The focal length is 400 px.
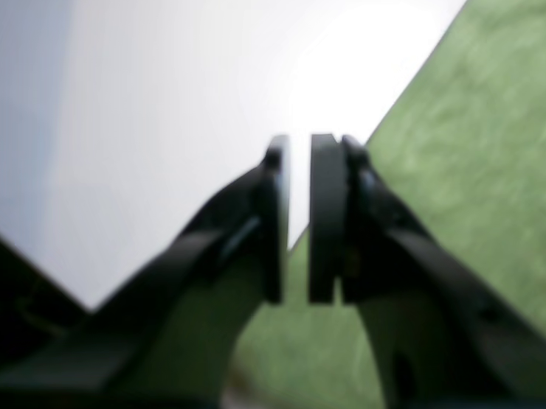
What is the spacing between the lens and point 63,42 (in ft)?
0.614

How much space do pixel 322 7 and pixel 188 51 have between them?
0.072m

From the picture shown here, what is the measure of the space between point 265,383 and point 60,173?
0.412ft

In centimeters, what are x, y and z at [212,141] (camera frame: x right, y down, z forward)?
(-2.8, -2.9, 18.7)

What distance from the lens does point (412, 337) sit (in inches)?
2.85

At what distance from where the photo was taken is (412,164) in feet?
0.635

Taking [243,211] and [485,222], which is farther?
[485,222]

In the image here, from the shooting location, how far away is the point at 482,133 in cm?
19.9

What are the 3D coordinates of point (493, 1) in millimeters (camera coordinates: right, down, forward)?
(124, -114, 210)

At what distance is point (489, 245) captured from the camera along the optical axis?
0.191 meters

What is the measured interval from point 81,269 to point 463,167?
183 millimetres

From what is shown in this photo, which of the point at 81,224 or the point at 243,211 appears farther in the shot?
the point at 81,224

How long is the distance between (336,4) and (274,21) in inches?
1.37

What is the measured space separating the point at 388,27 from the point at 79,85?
15.4cm

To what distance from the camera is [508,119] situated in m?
0.201

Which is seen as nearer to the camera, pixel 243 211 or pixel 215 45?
pixel 243 211

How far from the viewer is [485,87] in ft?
0.664

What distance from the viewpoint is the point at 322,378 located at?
17.6cm

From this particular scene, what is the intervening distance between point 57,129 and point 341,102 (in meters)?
0.130

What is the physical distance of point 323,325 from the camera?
179 millimetres

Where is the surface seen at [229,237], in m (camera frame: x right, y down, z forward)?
(-0.008, 0.007, 0.081)
